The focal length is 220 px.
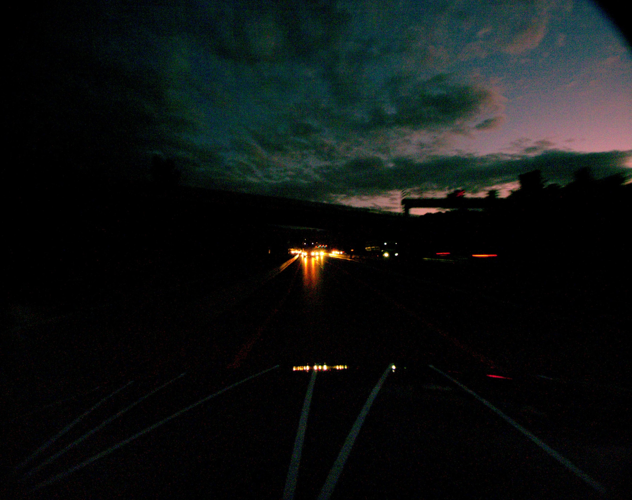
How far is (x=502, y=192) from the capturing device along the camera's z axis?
23.5m

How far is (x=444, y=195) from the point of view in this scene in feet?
76.7

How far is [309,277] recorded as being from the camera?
531 inches

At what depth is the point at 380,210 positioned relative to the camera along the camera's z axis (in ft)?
123

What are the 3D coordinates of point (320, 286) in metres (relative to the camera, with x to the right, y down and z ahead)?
(0.16, 1.56, 10.31)

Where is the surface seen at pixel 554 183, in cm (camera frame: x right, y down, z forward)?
(4905, -1415, 4586)

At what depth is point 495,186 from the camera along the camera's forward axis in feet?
76.3

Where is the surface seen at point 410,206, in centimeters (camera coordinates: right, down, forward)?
(984, -481, 2351)

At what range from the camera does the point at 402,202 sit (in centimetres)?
2409

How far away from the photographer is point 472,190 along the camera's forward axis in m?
22.9

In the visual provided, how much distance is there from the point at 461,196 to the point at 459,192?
431 millimetres

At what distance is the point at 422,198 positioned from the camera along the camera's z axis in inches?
925

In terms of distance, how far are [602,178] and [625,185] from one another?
7.29 ft

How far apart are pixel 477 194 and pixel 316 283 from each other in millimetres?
22379

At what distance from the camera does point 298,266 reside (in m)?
22.0

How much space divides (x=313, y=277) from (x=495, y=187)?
23.0m
